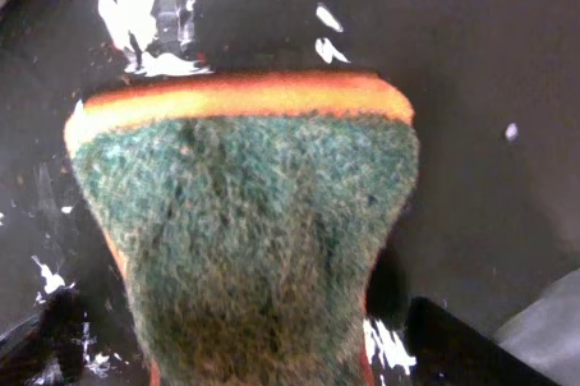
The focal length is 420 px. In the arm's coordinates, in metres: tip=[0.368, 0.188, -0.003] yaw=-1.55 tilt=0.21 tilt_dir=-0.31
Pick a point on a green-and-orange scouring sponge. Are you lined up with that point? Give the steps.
Green-and-orange scouring sponge: pixel (244, 187)
Going straight down, the gripper lands at: (240, 322)
Offset right in the image ≈ 0.000 m
Offset up in the image ≈ 0.036 m
Image right, in the arm's axes = (cos(yaw), sin(yaw)) = (cos(-1.55), sin(-1.55)) = (0.021, -1.000)
Image up, in the arm's axes = (-sin(yaw), cos(yaw)) = (1.000, 0.021)
Move = offset right × image right + offset up × image up = 0.000 × (0.021, -1.000) + 0.036 × (1.000, 0.021) = (0.036, 0.001) m
New position = tip + move = (0.368, 0.188) + (0.036, 0.001) = (0.404, 0.189) m
Length of the move = √(0.036² + 0.001²) = 0.036 m
Lined up (within 0.02 m)? 0.036 ≥ 0.02, so no
